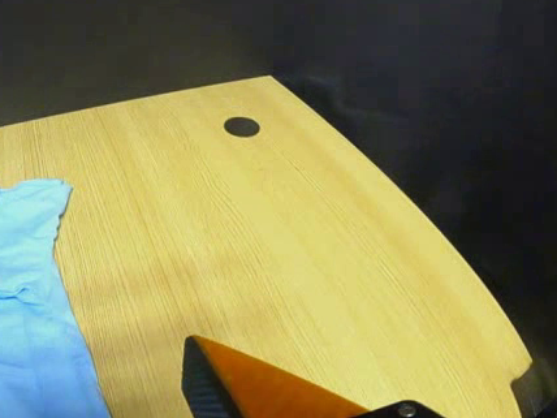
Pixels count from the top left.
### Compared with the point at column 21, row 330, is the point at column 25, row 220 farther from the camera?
Yes.

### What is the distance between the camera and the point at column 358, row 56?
Roughly 712 mm.

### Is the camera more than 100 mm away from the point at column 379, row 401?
Yes.

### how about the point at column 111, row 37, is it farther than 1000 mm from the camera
No.

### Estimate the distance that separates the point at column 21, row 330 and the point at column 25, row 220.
Roughly 149 mm.

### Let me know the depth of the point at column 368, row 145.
Roughly 827 mm.

